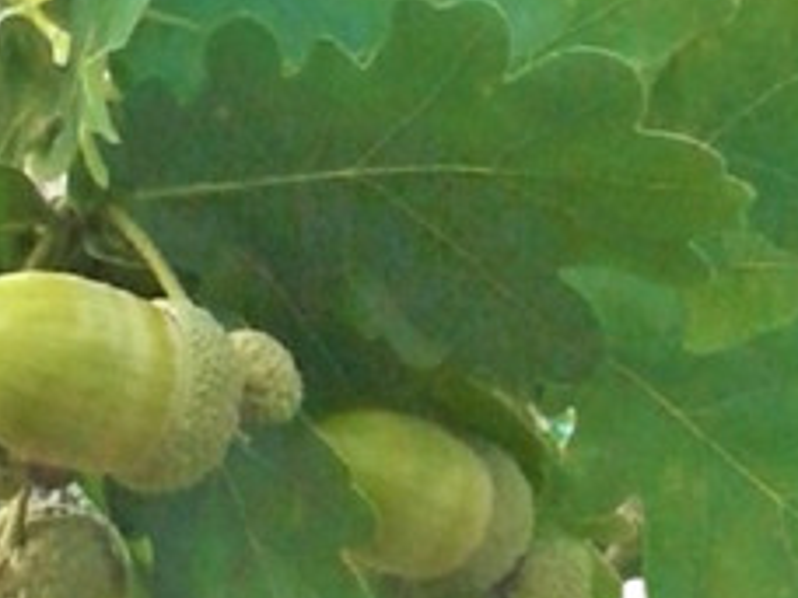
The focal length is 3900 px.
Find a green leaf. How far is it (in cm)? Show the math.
Location: (418, 197)
Endpoints: (117, 176), (740, 211)
Size in pixels = sqrt((740 - 117)^2 + (211 - 176)^2) = 624 px
Real size ≈ 6.3 cm
Distance from the camera = focal length * real size / size in pixels = 3900 * 6.3 / 624 = 39.4 cm
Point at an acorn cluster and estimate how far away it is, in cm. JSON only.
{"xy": [169, 431], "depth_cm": 37.6}
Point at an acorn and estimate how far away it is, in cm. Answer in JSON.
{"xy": [92, 379], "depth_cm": 36.8}
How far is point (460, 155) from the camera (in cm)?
39.1
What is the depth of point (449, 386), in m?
0.41
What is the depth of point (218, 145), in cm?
40.0
